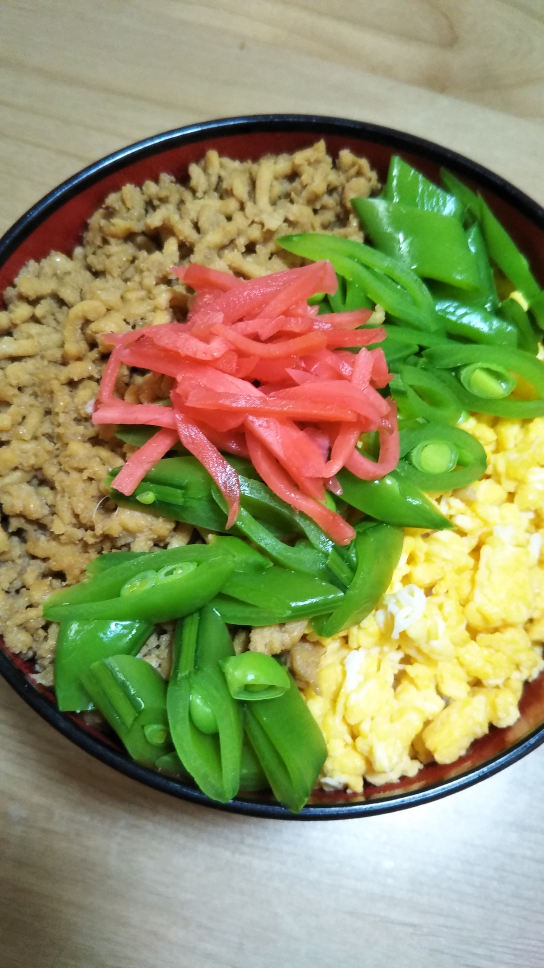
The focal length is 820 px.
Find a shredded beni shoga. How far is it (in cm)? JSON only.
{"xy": [261, 388], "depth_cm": 18.5}
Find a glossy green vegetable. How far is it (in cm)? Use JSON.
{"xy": [205, 704], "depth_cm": 17.2}
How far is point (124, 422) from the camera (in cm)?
18.4
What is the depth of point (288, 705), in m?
0.180
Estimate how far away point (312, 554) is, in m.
0.184
